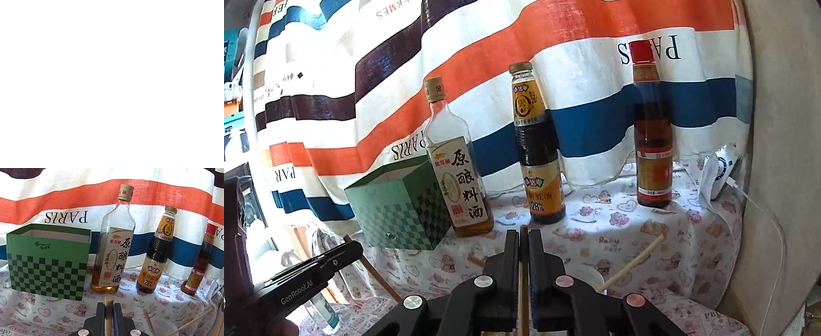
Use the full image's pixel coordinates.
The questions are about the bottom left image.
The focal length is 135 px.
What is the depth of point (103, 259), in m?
0.29
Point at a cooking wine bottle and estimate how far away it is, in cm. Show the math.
Location: (113, 255)
Edge pixels: (100, 235), (131, 242)
Apparent size = sqrt((131 - 100)^2 + (242 - 235)^2) = 32 px
Real size: about 7.1 cm
Distance from the camera = focal length * real size / apparent size = 135 * 7.1 / 32 = 30.0 cm
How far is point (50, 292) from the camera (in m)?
0.27
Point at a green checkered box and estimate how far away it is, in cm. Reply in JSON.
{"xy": [48, 261], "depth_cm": 23.9}
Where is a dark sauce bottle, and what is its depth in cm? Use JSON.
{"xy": [155, 256], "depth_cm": 32.9}
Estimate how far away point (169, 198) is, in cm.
29.1
